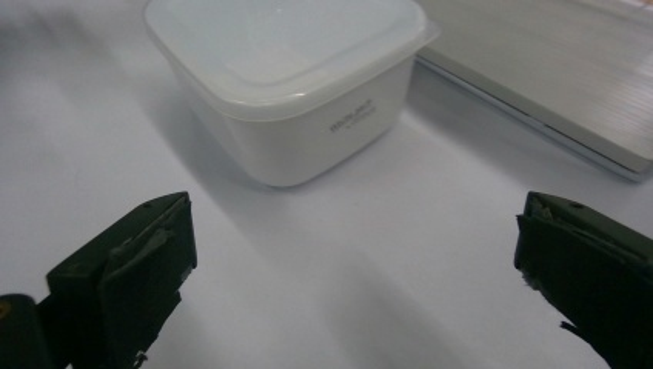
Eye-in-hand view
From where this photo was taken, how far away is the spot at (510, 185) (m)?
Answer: Approx. 0.180 meters
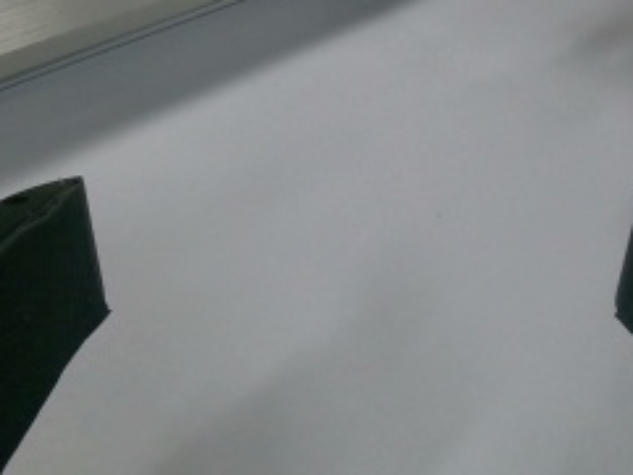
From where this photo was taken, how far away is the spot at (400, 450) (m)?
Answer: Approx. 0.148 meters
